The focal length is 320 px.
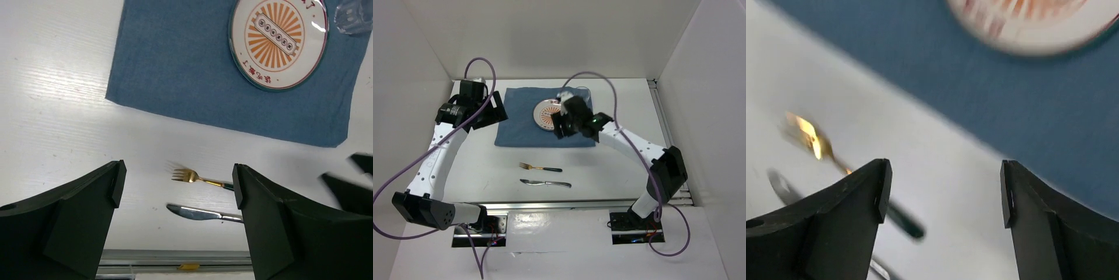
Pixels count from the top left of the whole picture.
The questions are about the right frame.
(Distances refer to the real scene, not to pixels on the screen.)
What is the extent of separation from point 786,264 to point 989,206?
259mm

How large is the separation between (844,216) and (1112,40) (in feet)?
0.893

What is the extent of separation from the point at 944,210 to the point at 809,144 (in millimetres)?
157

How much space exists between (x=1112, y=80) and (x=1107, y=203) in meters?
0.111

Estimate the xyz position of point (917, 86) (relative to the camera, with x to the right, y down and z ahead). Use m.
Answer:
(-0.014, -0.052, 0.310)

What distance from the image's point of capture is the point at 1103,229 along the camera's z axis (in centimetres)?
6.8

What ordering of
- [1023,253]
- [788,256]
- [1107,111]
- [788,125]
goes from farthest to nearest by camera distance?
[788,125] → [1107,111] → [1023,253] → [788,256]

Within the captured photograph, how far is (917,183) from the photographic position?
32.4 cm

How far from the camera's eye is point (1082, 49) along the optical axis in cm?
27.2

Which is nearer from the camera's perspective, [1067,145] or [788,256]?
[788,256]

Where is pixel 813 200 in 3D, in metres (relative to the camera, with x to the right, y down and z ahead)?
(-0.035, 0.018, 0.098)

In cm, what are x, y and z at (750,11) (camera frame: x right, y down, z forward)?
(-19.4, -13.7, 34.7)

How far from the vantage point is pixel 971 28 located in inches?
11.54

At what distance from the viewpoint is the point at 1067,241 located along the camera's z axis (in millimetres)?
65

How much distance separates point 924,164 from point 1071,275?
261 millimetres

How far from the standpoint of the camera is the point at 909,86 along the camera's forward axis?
313mm

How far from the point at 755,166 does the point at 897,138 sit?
166 millimetres

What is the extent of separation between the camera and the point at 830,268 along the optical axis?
91 mm

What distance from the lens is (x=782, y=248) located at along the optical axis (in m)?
0.067

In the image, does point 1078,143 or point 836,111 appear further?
point 836,111

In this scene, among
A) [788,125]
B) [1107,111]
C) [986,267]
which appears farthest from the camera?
[788,125]

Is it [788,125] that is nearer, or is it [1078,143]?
[1078,143]

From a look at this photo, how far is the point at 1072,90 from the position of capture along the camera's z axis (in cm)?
27.8
